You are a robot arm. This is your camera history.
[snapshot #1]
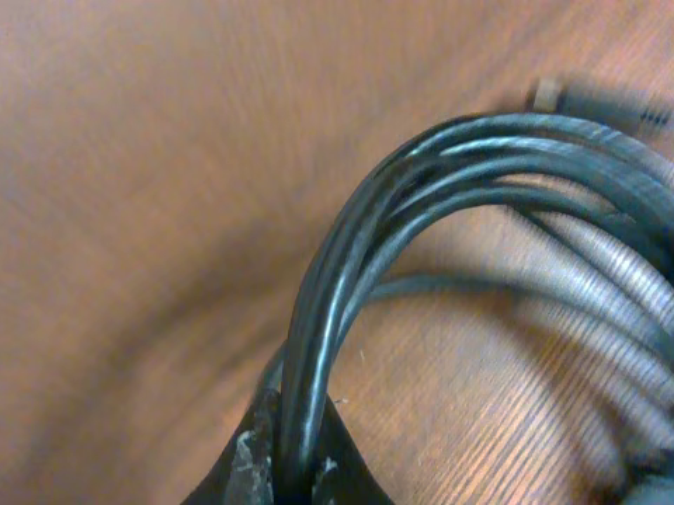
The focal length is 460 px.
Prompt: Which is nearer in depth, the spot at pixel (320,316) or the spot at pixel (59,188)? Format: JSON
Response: {"estimate": "spot at pixel (320,316)"}

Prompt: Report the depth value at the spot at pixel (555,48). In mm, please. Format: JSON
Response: {"estimate_mm": 236}

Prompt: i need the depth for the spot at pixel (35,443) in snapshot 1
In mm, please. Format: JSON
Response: {"estimate_mm": 153}

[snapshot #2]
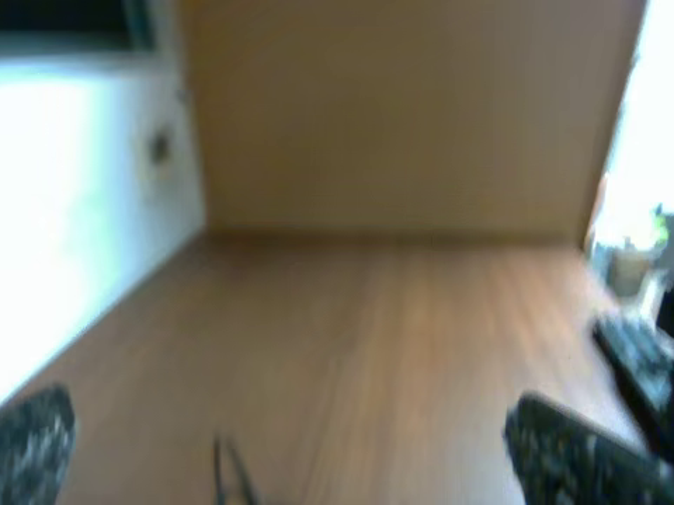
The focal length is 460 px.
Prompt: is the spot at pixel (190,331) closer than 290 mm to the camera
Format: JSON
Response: {"estimate": false}

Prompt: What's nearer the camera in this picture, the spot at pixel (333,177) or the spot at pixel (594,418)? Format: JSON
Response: {"estimate": "spot at pixel (594,418)"}

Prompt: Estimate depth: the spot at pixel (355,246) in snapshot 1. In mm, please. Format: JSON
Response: {"estimate_mm": 93}

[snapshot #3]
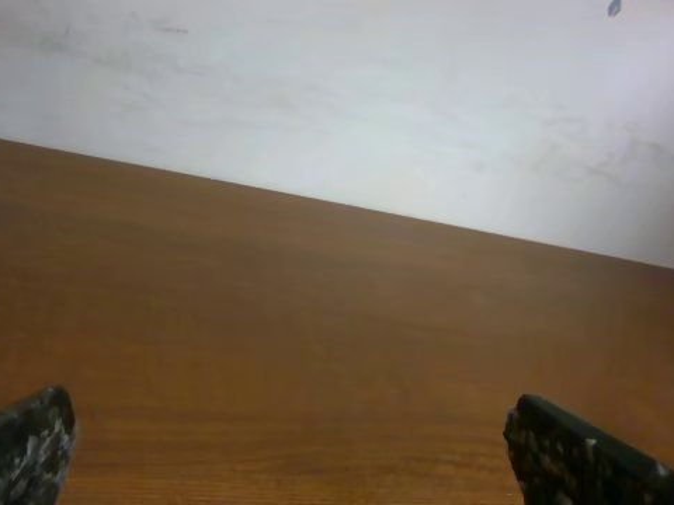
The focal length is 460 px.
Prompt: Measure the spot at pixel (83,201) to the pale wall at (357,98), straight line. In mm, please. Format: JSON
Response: {"estimate_mm": 351}

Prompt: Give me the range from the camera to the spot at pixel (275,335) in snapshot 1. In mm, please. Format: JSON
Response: {"estimate_mm": 172}

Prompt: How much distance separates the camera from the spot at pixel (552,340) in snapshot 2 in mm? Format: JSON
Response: {"estimate_mm": 636}

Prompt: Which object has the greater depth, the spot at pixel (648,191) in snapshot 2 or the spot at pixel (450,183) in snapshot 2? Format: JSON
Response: {"estimate": "spot at pixel (648,191) in snapshot 2"}

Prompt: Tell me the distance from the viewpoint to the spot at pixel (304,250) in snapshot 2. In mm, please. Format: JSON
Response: {"estimate_mm": 926}

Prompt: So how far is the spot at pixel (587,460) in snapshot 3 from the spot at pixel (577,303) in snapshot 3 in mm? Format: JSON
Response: {"estimate_mm": 613}

